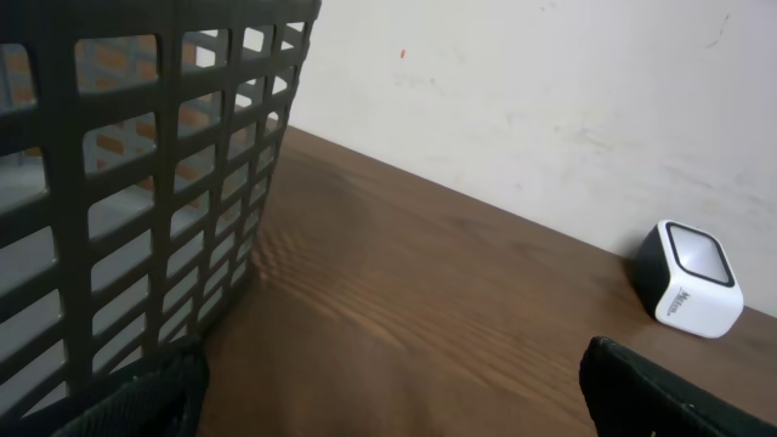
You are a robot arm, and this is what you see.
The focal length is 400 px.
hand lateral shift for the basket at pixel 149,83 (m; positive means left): 0.07
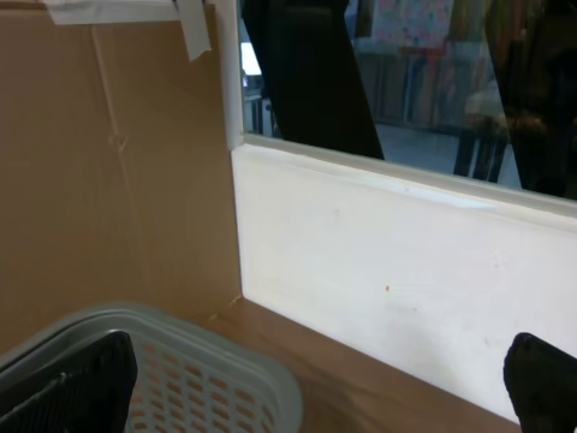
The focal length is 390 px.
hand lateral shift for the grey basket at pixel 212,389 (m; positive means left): 0.11
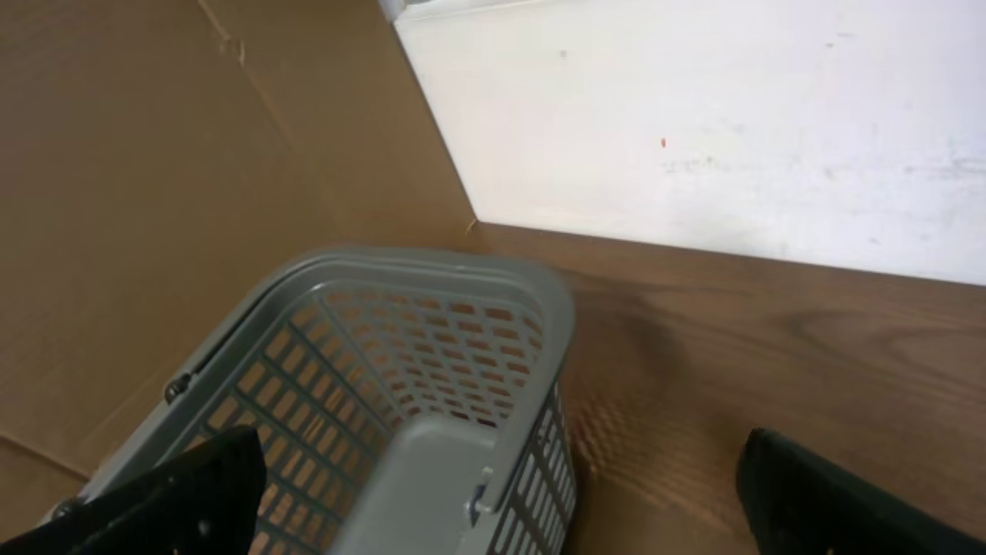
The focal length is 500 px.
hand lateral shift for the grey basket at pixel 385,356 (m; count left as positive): 0.12
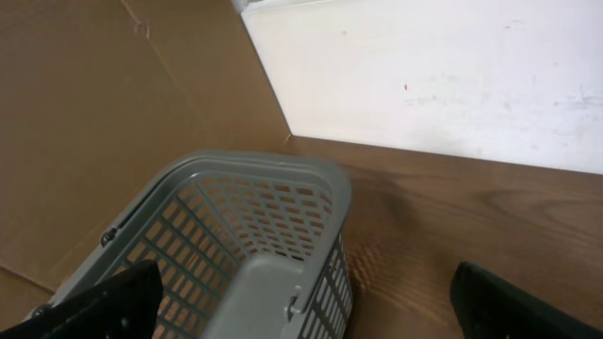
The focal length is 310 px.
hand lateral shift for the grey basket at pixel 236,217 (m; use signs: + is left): 0.12
